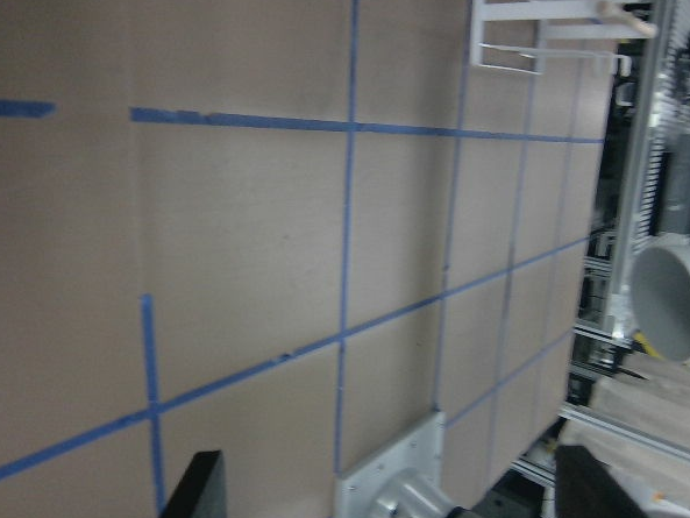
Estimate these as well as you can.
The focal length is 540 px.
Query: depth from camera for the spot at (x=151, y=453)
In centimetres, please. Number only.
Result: 46.4
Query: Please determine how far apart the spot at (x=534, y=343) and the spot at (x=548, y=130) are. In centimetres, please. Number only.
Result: 46.9
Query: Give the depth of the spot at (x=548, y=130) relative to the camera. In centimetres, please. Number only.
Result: 99.6
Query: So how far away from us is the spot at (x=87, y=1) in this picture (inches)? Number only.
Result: 13.9
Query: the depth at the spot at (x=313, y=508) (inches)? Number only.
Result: 26.3
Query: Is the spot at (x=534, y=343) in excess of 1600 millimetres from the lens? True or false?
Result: False.
